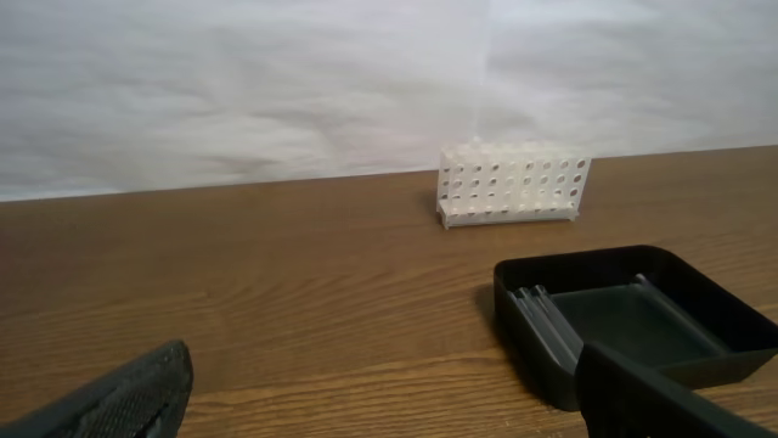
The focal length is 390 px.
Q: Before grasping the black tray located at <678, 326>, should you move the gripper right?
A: Yes.
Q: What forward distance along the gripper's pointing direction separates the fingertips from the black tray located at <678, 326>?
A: 20 cm.
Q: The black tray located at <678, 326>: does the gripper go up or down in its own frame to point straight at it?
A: Down.
